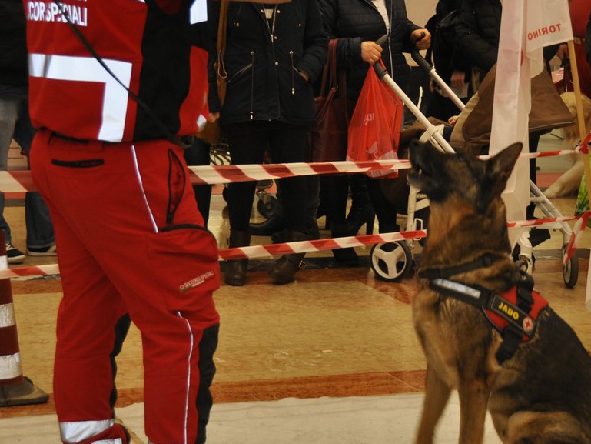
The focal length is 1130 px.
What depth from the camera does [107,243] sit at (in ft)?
9.16

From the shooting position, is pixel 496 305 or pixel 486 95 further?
pixel 486 95

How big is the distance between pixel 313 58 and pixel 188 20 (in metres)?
3.80

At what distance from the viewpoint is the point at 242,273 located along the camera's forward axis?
6.72 m

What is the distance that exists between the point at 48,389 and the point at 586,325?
9.32ft

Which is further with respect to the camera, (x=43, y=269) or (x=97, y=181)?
(x=43, y=269)

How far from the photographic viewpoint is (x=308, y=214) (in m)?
6.90

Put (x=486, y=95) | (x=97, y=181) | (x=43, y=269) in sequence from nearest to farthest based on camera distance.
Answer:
(x=97, y=181) < (x=43, y=269) < (x=486, y=95)

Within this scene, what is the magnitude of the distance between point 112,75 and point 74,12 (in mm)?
171

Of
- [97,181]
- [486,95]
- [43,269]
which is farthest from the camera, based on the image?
[486,95]

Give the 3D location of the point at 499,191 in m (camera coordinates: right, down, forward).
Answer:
(0.64, -0.09, 3.56)

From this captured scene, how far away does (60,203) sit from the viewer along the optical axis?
287 cm

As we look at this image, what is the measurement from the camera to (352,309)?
614 cm

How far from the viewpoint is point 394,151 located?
6688mm

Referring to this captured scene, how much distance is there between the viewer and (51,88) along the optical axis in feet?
9.06

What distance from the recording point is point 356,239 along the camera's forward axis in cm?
564

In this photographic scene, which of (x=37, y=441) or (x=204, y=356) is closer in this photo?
(x=204, y=356)

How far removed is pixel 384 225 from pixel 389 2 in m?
1.40

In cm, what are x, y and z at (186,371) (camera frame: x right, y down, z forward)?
(-27, 37, 282)

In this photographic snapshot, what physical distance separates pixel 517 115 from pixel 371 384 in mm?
1312

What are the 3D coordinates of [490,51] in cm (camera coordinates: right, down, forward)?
(123, -107, 708)

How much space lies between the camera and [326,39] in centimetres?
665

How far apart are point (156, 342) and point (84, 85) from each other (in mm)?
653
